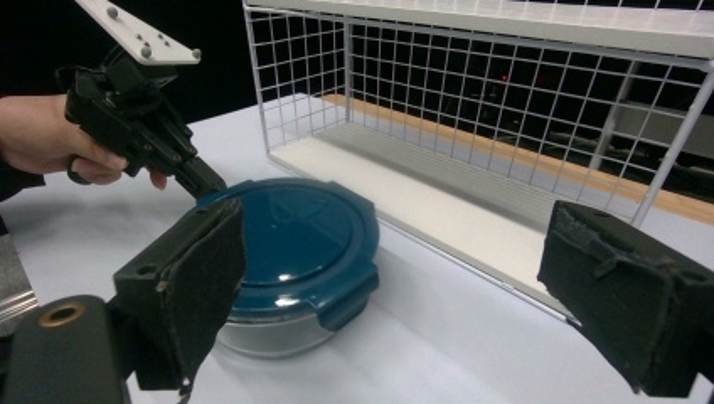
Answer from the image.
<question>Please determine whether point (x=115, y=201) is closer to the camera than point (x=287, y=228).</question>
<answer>nope</answer>
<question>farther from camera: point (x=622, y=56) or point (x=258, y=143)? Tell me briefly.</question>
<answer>Between point (x=258, y=143) and point (x=622, y=56), the one that lies farther from the camera is point (x=258, y=143).</answer>
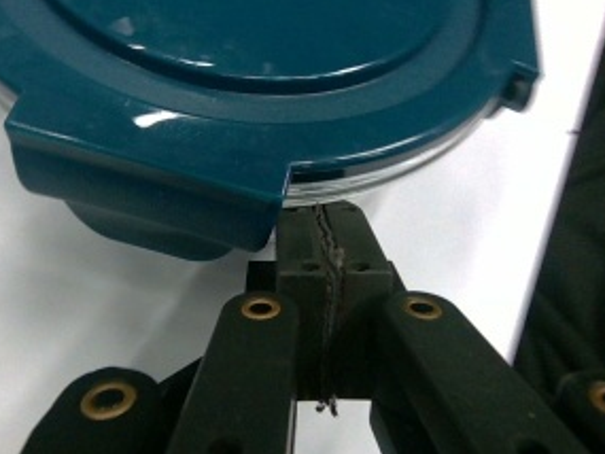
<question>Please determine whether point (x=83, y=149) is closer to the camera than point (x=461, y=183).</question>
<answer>yep</answer>
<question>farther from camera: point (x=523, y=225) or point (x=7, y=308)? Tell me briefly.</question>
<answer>Between point (x=7, y=308) and point (x=523, y=225), the one that lies farther from the camera is point (x=523, y=225).</answer>
